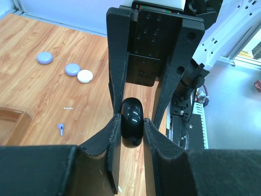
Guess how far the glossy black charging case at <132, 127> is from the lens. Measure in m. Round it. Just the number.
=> 0.13
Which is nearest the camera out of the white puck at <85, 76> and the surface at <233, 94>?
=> white puck at <85, 76>
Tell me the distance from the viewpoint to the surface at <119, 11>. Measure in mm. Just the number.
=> 134
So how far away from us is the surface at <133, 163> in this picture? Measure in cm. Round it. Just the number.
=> 40
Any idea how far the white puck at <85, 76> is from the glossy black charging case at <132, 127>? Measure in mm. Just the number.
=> 424
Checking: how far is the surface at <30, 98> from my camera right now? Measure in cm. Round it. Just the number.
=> 46
